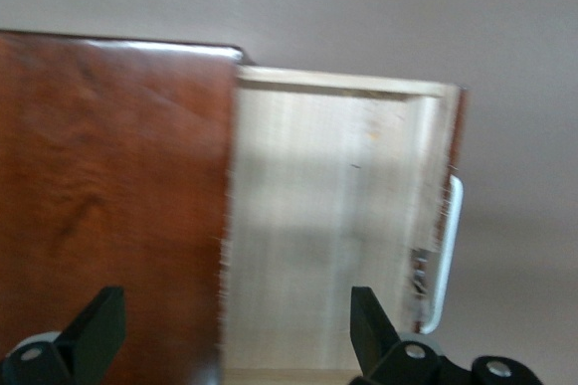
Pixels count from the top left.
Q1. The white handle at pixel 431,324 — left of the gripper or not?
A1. no

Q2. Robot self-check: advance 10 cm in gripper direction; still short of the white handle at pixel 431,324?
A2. yes

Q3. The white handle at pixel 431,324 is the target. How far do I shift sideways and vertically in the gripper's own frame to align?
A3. right: 17.1 cm, then down: 12.2 cm

